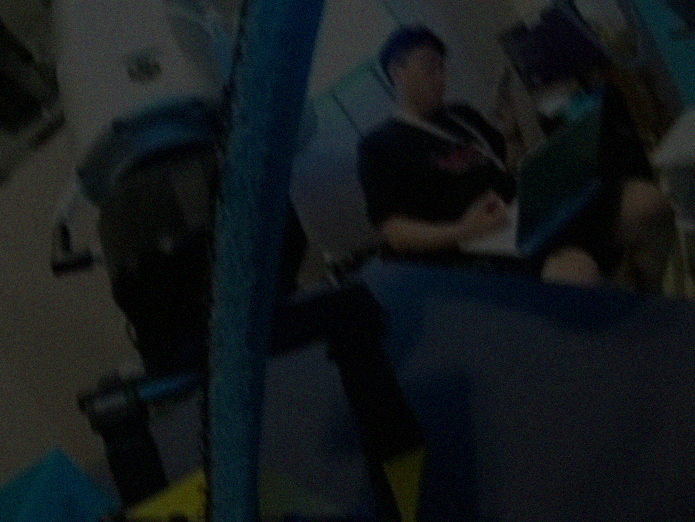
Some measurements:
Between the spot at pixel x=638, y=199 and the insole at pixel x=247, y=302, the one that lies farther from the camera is the spot at pixel x=638, y=199.
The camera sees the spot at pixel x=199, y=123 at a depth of 0.20 m.
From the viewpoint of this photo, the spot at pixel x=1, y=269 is 2.00 m away.
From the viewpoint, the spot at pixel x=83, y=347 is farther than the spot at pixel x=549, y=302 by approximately 1.66 m.
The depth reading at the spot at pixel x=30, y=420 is 2.03 m.
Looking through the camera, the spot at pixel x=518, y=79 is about 2.39 m away.
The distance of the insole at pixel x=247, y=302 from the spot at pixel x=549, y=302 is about 0.50 m.
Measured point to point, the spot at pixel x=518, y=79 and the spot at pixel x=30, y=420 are 3.31 m apart.
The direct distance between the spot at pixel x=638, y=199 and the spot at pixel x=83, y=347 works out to 2.48 m.
